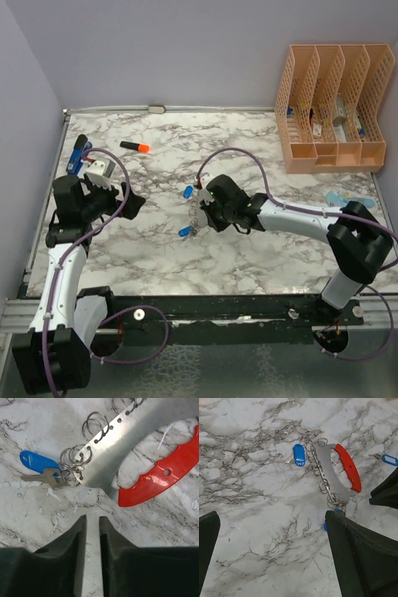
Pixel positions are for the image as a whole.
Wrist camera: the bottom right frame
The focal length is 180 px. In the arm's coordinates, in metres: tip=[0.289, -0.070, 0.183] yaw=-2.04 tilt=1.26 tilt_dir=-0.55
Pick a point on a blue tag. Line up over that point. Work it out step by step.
Blue tag: at (390, 460)
Spot straight below the gripper: (252, 540)
Offset right in the picture ≈ 0.320 m
Offset up in the picture ≈ 0.194 m
Picture right, in the arm's axes = (cos(yaw), sin(yaw)) = (cos(-2.04), sin(-2.04)) = (-0.452, -0.892)
Picture up, in the arm's axes = (-sin(yaw), cos(yaw)) = (0.892, -0.452)
Move = offset right × picture right + offset up × picture up = 0.320 × (-0.452, -0.892) + 0.194 × (0.892, -0.452) = (0.028, -0.373) m
New position = tip + move = (0.289, -0.070) + (0.028, -0.373) = (0.317, -0.443) m
Distance to move = √(0.028² + (-0.373)²) = 0.374 m
Lined up already (within 0.02 m)? 0.374 ≥ 0.02, so no
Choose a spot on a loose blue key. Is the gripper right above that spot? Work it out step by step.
Loose blue key: at (298, 454)
Spot straight below the gripper: (252, 540)
Offset right in the picture ≈ 0.084 m
Offset up in the picture ≈ 0.168 m
Picture right, in the arm's axes = (cos(yaw), sin(yaw)) = (cos(-2.04), sin(-2.04)) = (-0.452, -0.892)
Picture up, in the arm's axes = (-sin(yaw), cos(yaw)) = (0.892, -0.452)
Move = offset right × picture right + offset up × picture up = 0.084 × (-0.452, -0.892) + 0.168 × (0.892, -0.452) = (0.112, -0.151) m
New position = tip + move = (0.289, -0.070) + (0.112, -0.151) = (0.401, -0.221) m
Distance to move = √(0.112² + (-0.151)²) = 0.188 m
Lined up (within 0.02 m)? 0.188 ≥ 0.02, so no
